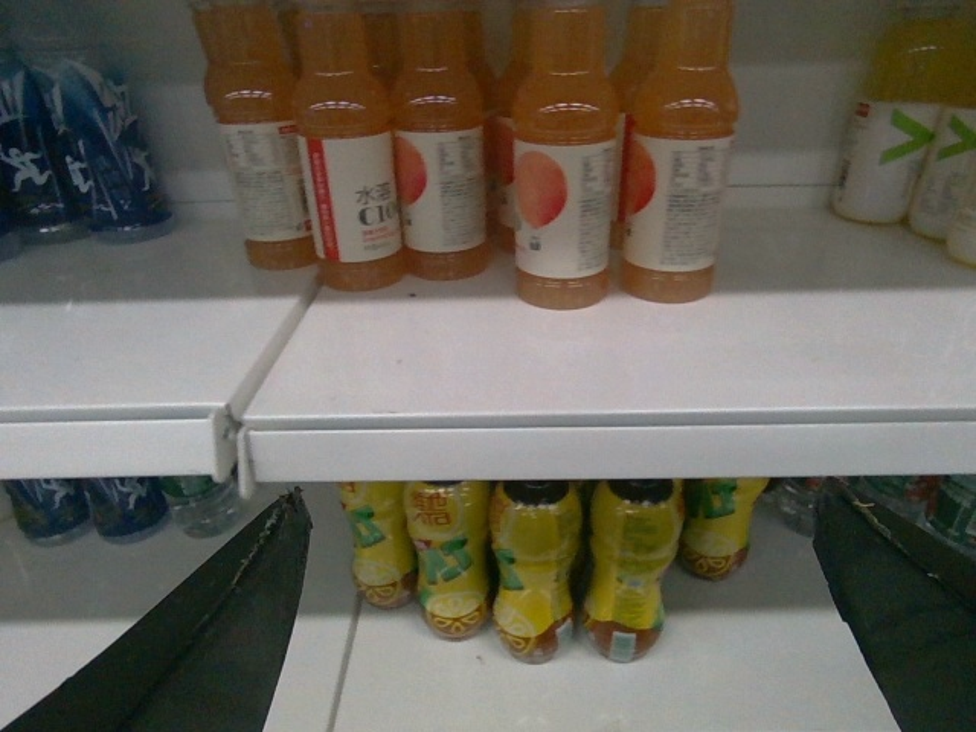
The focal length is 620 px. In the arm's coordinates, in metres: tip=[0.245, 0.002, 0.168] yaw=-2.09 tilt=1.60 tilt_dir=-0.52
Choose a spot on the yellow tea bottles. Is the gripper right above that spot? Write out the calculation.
Yellow tea bottles: at (536, 574)
Spot straight below the gripper: below the image
Offset right in the image: about 0.012 m
Offset up in the image: about 0.243 m
Image right, in the arm's axes = (cos(yaw), sin(yaw)) = (cos(-2.09), sin(-2.09)) = (-0.496, -0.868)
Image up, in the arm's axes = (-sin(yaw), cos(yaw)) = (0.868, -0.496)
Move = offset right * image right + offset up * image up = 0.012 * (-0.496, -0.868) + 0.243 * (0.868, -0.496) = (0.205, -0.131) m
Target = tip + move = (0.245, 0.002) + (0.205, -0.131) = (0.450, -0.129) m
Length of the move = sqrt(0.205^2 + (-0.131)^2) = 0.243 m
Lined up (within 0.02 m)? 0.243 >= 0.02, so no
